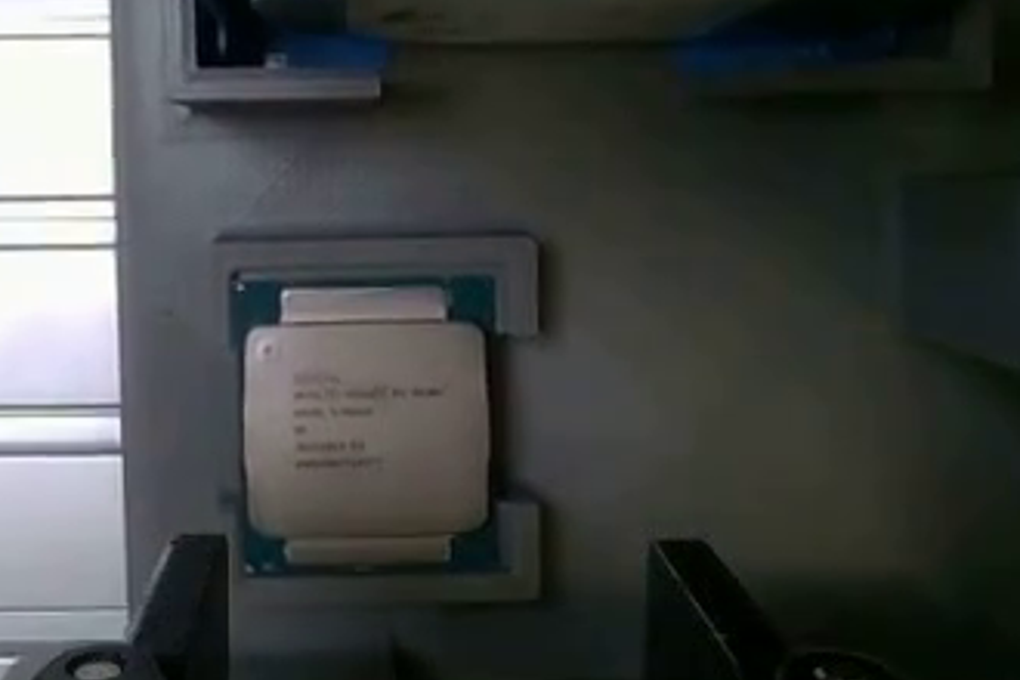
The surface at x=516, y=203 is 0 cm above the table.
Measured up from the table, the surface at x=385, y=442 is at 2 cm.
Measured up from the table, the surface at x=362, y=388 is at 2 cm.
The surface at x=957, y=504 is 0 cm above the table.
